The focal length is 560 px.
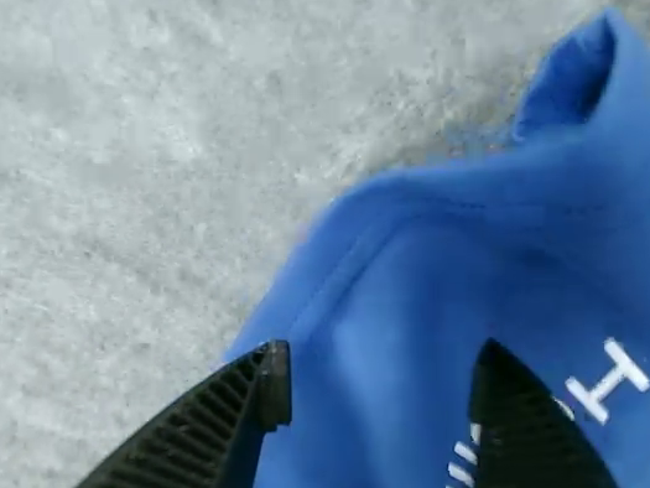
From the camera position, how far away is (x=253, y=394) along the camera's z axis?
0.354 feet

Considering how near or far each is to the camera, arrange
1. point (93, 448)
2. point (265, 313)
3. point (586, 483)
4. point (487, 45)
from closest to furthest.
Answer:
point (586, 483) → point (487, 45) → point (265, 313) → point (93, 448)

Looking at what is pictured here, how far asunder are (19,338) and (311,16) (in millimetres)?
111

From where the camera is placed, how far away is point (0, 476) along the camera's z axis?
0.170 m

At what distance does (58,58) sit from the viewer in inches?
4.68

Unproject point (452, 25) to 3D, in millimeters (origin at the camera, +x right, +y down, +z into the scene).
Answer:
(26, -45, 117)

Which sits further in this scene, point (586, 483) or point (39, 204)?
point (39, 204)

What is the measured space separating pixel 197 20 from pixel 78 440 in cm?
12.2

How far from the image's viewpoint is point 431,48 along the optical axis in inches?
4.68

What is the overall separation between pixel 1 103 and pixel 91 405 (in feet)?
0.276

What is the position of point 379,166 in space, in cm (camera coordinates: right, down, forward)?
(1.2, -1.8, 12.9)

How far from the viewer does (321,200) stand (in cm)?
13.1

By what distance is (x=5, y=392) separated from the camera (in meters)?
0.156

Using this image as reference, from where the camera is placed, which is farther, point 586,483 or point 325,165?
point 325,165

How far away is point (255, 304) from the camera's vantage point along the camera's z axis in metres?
0.143

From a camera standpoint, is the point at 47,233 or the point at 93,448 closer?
the point at 47,233

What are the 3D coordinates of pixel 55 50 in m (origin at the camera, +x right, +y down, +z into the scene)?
(-0.056, -0.040, 0.118)

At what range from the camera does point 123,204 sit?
0.132 m

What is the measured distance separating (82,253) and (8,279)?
0.021 meters

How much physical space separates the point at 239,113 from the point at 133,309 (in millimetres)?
58

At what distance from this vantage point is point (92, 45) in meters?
0.118

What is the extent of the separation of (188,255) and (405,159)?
57mm

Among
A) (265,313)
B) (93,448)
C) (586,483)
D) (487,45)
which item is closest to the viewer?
(586,483)
